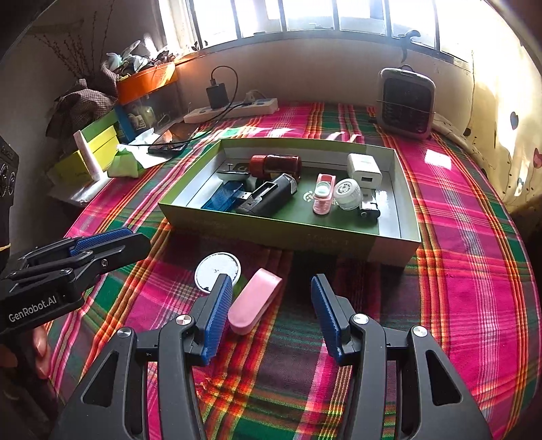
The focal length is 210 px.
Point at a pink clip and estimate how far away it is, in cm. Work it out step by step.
Location: (253, 301)
Endpoints: (240, 292), (265, 310)
Size in pixels = √((265 - 240)² + (310 - 292)²) = 31 px
Actual size ≈ 2.0 cm
Distance = focal length × actual size / size in pixels = 210 × 2.0 / 31 = 13.5 cm
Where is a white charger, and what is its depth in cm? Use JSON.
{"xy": [362, 167], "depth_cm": 19.6}
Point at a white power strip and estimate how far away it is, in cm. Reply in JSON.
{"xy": [258, 107], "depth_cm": 43.9}
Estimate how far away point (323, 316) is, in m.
0.093
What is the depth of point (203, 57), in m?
0.477
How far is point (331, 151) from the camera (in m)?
0.245
